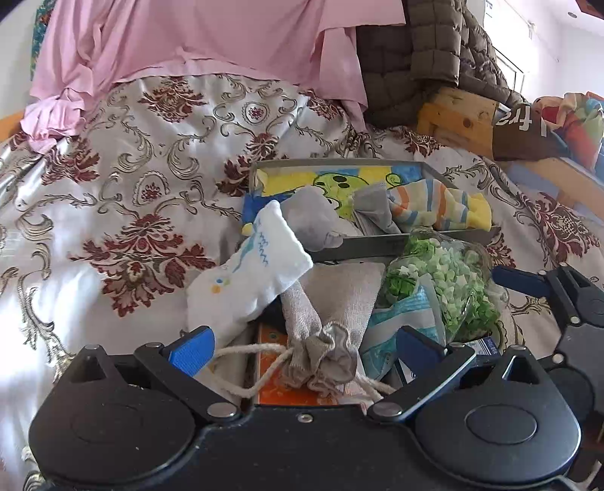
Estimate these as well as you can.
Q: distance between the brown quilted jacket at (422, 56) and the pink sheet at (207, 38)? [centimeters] 67.1
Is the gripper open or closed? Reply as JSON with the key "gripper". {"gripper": "open"}
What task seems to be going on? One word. Sorting
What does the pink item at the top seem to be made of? It seems to be made of fabric.
